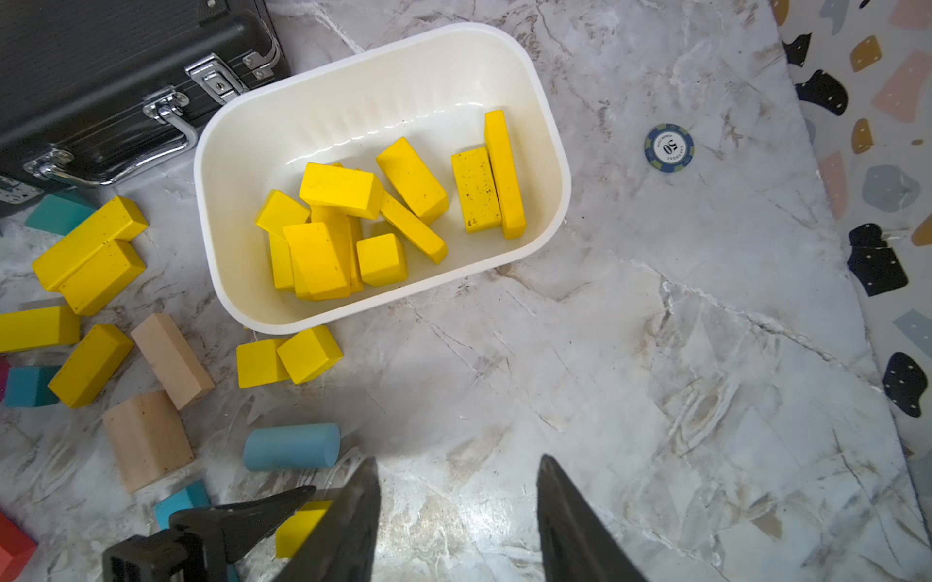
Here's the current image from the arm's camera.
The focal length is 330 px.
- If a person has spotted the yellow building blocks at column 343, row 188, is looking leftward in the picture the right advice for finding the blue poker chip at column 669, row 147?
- no
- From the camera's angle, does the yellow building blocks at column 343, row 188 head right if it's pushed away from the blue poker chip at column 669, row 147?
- no
